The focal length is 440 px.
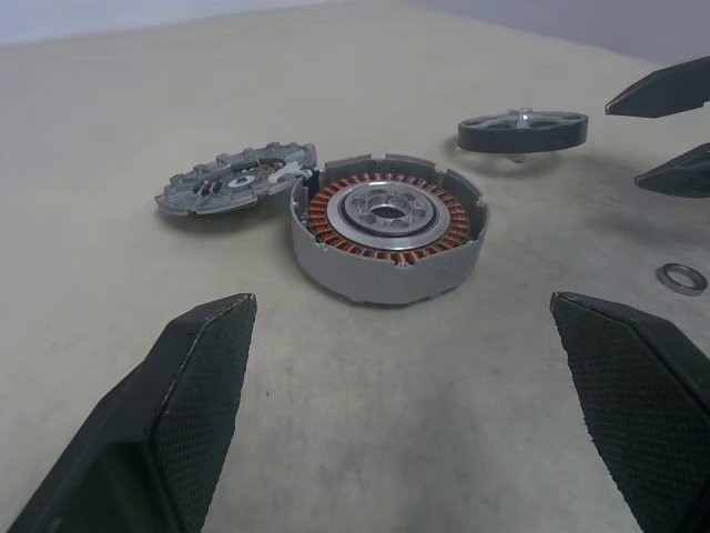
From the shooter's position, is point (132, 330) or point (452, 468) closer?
point (452, 468)

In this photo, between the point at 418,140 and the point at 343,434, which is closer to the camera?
the point at 343,434

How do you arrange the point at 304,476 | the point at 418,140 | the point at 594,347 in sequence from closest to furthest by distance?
the point at 594,347 → the point at 304,476 → the point at 418,140

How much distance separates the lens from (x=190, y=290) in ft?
0.592

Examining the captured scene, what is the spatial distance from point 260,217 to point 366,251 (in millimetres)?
74

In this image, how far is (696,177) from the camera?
0.659 feet

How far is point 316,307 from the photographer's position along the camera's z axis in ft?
0.581

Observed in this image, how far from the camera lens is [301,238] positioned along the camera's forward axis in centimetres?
17.9

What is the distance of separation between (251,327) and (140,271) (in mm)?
111

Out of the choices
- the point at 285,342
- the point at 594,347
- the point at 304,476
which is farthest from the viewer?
the point at 285,342

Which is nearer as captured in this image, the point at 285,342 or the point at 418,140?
the point at 285,342

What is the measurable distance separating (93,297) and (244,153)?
4.25 inches

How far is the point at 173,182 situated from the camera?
0.224 m

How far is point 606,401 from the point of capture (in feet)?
0.261

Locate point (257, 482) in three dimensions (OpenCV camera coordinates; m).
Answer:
(-0.027, 0.060, 0.122)

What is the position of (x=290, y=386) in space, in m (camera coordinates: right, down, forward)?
(-0.021, 0.039, 0.147)

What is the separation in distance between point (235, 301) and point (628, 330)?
73mm

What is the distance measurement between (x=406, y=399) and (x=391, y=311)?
0.042 m

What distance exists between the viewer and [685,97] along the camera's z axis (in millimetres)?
237

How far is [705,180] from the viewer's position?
20.0 cm

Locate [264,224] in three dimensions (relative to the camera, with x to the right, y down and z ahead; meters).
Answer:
(-0.044, -0.022, 0.217)

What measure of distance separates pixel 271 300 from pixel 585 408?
0.122 metres

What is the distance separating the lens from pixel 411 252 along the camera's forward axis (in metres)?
0.174
